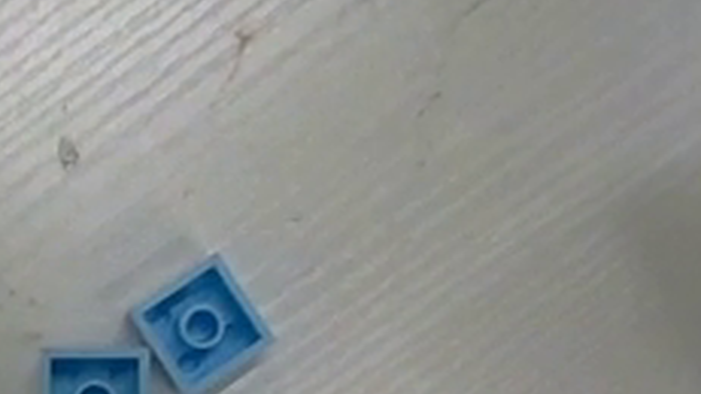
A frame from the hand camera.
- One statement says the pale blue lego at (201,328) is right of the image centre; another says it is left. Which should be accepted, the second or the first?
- The second
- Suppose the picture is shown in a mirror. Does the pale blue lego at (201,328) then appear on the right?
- Yes
